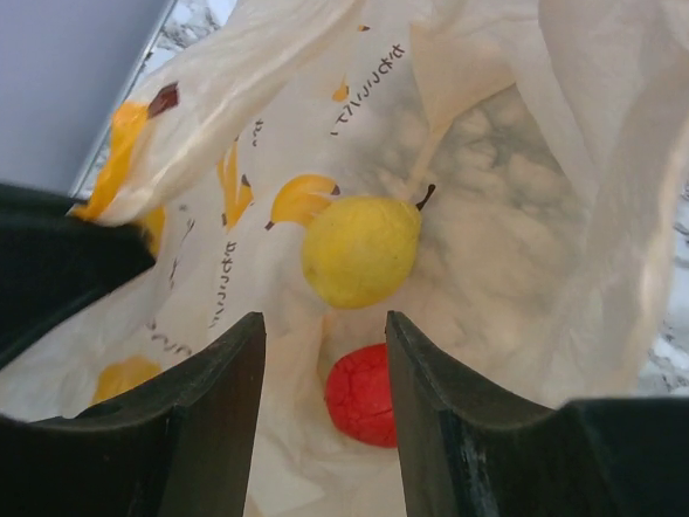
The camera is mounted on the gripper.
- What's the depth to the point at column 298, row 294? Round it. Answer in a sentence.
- The scene depth at the point at column 298, row 294 is 36 cm.
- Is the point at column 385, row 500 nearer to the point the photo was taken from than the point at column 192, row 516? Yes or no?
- no
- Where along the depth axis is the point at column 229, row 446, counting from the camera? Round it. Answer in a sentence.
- Relative to the camera, the point at column 229, row 446 sits at a depth of 10 cm.
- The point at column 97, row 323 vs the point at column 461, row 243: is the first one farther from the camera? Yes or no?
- no
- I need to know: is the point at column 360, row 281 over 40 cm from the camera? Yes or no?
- no
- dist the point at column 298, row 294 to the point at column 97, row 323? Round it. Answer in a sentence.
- The point at column 298, row 294 and the point at column 97, row 323 are 24 cm apart.
